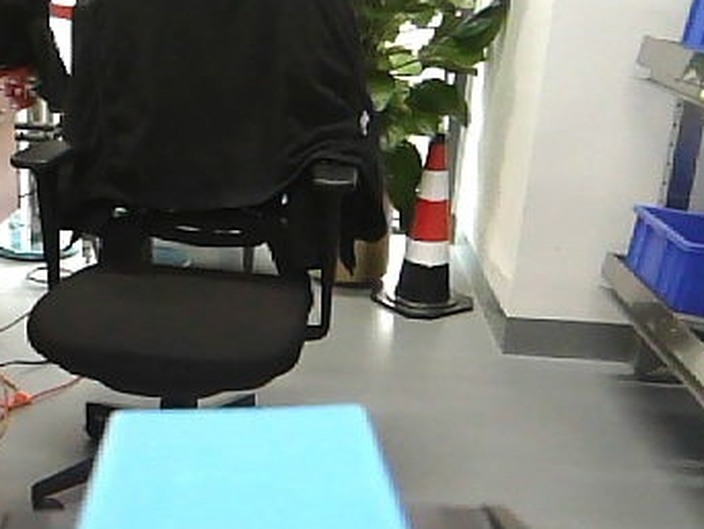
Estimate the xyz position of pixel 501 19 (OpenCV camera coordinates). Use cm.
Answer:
(41.1, -68.4, 297.0)

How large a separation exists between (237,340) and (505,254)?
1.277 m

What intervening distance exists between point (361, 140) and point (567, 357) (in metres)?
1.117

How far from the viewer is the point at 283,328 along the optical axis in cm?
173.8

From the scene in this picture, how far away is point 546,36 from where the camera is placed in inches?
99.93

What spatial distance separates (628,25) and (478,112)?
30.64 inches

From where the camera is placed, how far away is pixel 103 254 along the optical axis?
2.010 meters

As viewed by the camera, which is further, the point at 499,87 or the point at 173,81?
the point at 499,87

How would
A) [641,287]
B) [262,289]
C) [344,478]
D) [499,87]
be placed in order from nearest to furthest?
[344,478] < [262,289] < [641,287] < [499,87]

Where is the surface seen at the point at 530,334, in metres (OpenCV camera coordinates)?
(0.464, 0.187, 2.761)

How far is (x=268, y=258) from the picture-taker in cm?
205.8

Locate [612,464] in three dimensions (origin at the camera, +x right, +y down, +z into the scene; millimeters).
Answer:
(555, 432, 2269)

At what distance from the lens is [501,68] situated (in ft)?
9.803

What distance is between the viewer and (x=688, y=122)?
8.248ft

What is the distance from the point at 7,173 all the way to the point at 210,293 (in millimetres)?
750

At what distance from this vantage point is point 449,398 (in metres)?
2.519

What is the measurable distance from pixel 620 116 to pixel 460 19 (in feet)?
2.181

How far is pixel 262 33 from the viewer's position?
193.6 cm

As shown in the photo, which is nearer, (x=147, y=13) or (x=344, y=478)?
(x=344, y=478)

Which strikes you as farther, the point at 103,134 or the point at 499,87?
the point at 499,87

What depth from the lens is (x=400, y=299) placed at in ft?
10.054

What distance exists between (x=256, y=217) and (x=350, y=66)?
33.4 cm

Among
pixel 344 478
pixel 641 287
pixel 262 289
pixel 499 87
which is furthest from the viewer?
pixel 499 87
